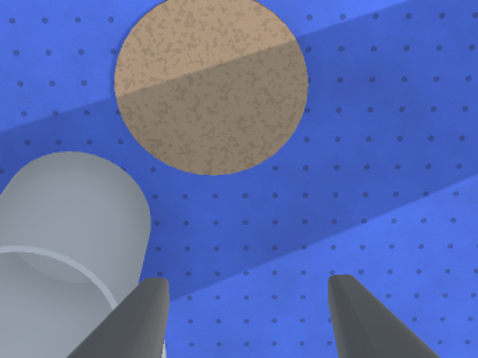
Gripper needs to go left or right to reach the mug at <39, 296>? left
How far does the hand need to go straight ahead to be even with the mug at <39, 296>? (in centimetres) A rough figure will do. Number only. 24
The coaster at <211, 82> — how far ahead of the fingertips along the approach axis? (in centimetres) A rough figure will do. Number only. 25
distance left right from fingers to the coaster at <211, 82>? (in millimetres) 16 to the left
